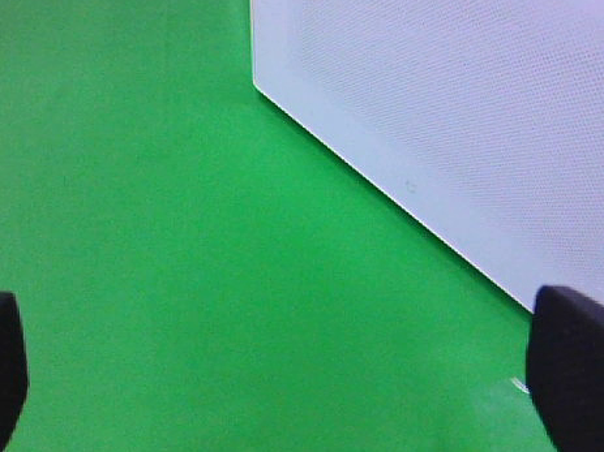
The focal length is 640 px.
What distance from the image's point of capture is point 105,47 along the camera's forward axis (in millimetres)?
593

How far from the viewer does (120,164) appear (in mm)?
500

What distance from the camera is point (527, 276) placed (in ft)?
1.32

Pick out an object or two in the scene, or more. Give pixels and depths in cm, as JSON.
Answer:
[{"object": "microwave door", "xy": [478, 80], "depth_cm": 34.4}]

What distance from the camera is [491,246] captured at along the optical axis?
1.361 feet

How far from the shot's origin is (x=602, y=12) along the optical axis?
26.9cm

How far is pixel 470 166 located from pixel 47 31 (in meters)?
0.44

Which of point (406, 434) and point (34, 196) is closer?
point (406, 434)

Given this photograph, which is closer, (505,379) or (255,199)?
(505,379)

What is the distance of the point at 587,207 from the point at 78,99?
412 mm

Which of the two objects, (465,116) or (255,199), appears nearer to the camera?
(465,116)

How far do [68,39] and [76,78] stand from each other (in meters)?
0.06

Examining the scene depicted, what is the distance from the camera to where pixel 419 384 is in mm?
393

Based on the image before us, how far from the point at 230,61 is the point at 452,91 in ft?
0.90

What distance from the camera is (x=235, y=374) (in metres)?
0.39

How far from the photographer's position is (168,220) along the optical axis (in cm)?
46.5

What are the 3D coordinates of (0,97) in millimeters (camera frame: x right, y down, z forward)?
(-262, -112, 547)

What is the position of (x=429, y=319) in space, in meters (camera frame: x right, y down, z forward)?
(0.081, 0.059, 0.420)
